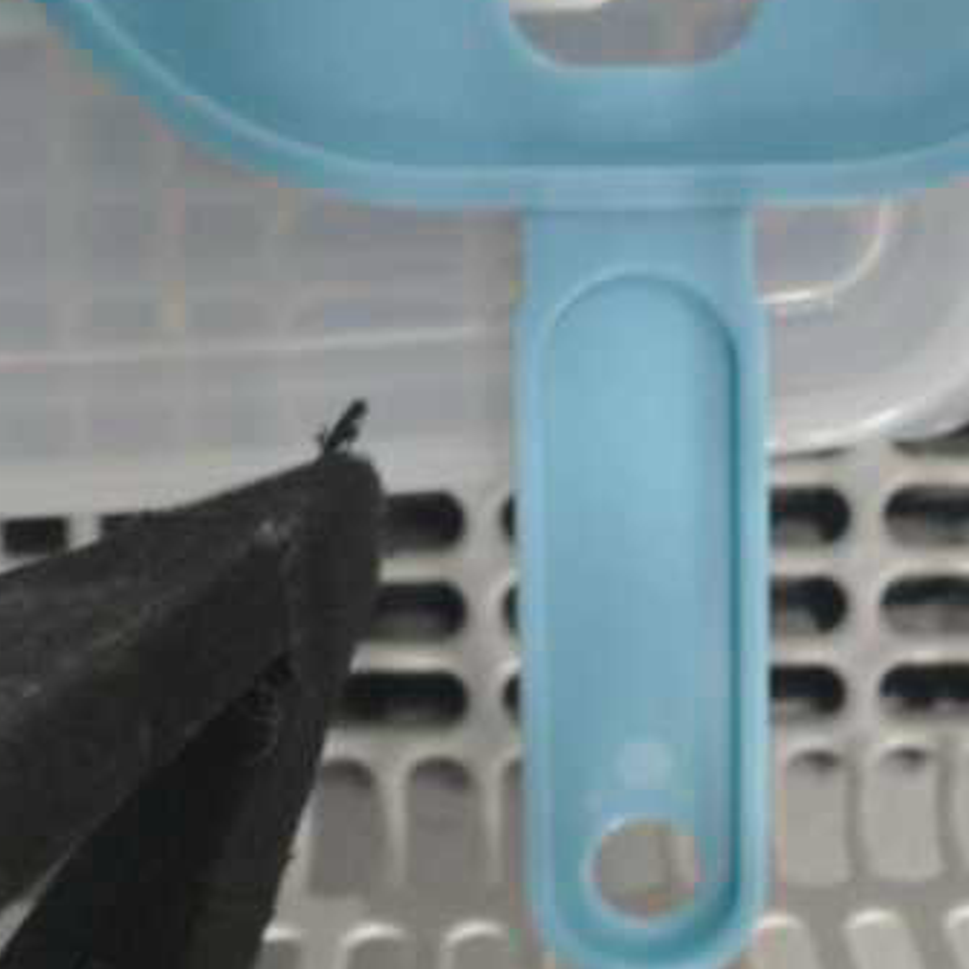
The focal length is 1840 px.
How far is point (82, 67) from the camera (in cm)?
18.3
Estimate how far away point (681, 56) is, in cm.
18.4
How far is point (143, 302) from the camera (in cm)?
18.8
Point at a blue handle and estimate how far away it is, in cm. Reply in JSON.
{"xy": [629, 591], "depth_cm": 19.1}
